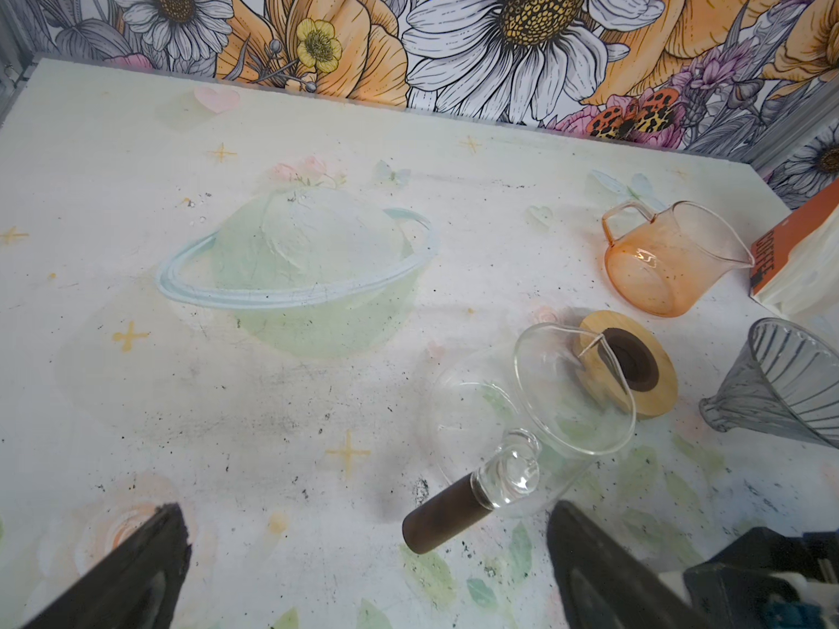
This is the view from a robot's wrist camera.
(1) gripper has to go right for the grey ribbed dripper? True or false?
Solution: True
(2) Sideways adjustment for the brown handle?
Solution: Right: 4.5 cm
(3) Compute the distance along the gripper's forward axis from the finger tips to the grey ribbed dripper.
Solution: 19.7 cm
